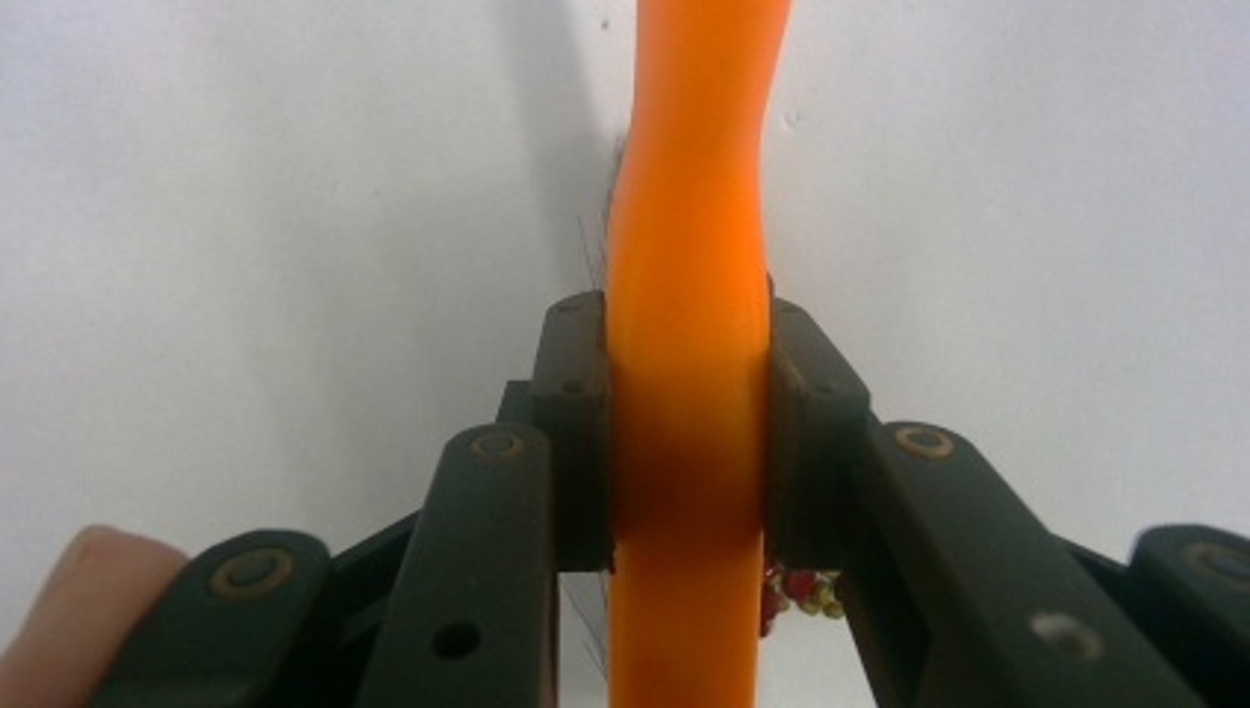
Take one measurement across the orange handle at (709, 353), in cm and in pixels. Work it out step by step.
True span ≈ 1.9 cm
Opposite edges: (610, 350), (766, 356)
Apparent span = √((766 − 610)² + (356 − 350)²) = 156 px
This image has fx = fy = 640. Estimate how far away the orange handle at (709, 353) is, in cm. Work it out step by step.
Depth = focal length × true span / apparent span = 640 × 1.9 / 156 = 7.8 cm
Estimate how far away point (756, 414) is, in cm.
8.0
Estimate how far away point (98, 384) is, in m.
0.155
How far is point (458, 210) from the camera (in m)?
0.148
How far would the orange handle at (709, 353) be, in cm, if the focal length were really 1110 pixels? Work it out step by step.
Depth = focal length × true span / apparent span = 1110 × 1.9 / 156 = 13.5 cm
